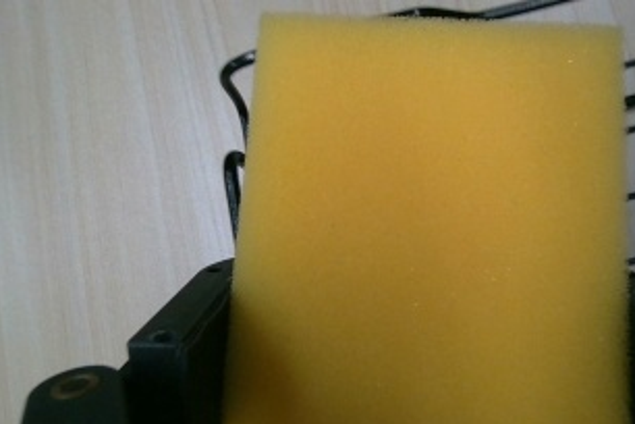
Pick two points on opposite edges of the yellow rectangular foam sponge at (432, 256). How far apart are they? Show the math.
Physical span ≈ 6.5 cm
Endpoints: (237, 256), (623, 256)
Apparent span = 623 - 237 = 386 px
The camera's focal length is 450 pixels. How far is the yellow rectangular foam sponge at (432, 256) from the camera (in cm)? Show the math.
Distance from the camera = focal length · physical span / apparent span = 450 · 6.5 / 386 = 7.6 cm
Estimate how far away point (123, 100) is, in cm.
18.9
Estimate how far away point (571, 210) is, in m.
0.075
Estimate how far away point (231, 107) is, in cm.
18.0
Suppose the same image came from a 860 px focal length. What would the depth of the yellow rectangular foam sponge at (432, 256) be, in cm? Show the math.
Distance from the camera = focal length · physical span / apparent span = 860 · 6.5 / 386 = 14.5 cm
